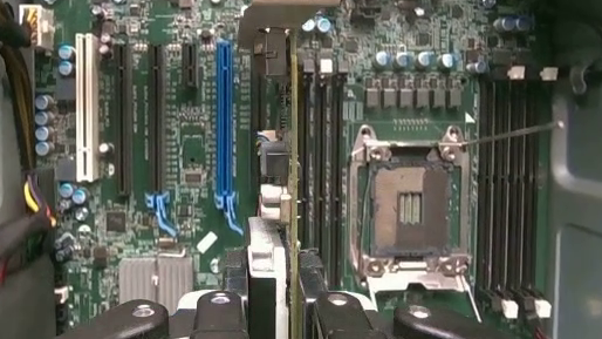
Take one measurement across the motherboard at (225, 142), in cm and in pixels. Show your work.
True span ≈ 31.5 cm
Opposite edges: (36, 147), (546, 136)
Span in the image = √((546 - 36)² + (147 - 136)²) = 510 px
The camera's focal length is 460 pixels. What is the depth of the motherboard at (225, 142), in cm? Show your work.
Distance = focal length × true span / span in the image = 460 × 31.5 / 510 = 28.4 cm
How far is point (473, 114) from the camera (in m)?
0.288
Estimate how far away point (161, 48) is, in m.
0.272
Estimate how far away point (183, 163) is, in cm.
28.3
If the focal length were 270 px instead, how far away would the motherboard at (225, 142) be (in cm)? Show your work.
Distance = focal length × true span / span in the image = 270 × 31.5 / 510 = 16.7 cm
